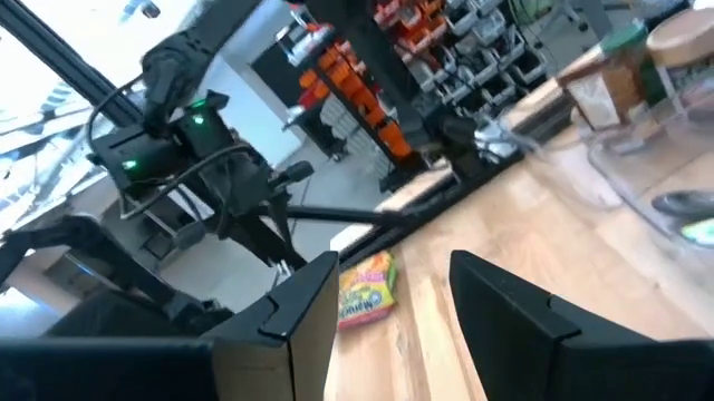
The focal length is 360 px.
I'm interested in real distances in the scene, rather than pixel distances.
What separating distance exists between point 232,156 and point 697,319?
0.440 meters

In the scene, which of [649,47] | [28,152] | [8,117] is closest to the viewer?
[649,47]

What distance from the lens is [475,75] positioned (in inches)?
81.72

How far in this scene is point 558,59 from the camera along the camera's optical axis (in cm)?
260.6

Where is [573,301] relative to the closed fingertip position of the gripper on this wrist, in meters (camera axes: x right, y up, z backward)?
(0.198, -0.077, -0.238)

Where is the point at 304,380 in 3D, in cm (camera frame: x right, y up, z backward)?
(-1.0, -3.3, -6.7)

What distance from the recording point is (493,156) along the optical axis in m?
0.595

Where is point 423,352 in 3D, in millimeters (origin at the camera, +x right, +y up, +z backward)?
(78, -179, -432)

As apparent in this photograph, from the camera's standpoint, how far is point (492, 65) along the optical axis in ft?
6.692

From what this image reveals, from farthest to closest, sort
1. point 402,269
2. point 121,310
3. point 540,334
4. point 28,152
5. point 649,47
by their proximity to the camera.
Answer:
point 28,152, point 121,310, point 402,269, point 649,47, point 540,334

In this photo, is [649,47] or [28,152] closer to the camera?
[649,47]

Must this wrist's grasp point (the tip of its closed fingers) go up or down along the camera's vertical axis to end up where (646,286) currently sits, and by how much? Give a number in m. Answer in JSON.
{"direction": "down", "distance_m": 0.055}

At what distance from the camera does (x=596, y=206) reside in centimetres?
41.1

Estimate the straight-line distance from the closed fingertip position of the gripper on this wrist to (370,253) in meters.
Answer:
0.560

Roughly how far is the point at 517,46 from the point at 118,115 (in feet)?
6.714

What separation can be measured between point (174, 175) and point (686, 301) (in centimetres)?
51.0

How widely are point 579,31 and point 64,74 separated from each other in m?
3.222

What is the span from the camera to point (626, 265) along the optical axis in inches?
13.27

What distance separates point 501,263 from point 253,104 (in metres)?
5.053

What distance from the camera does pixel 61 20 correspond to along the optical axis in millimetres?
3261

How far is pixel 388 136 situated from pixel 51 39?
2329mm

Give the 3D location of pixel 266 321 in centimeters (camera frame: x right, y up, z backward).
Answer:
(-1.6, -2.1, -6.3)

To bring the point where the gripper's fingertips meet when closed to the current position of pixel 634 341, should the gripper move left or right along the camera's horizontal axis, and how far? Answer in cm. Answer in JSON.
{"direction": "right", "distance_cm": 3.3}

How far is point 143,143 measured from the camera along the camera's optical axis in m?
0.389

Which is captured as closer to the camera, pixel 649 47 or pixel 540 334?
pixel 540 334

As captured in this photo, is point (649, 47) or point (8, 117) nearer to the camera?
point (649, 47)

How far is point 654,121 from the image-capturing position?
0.396m
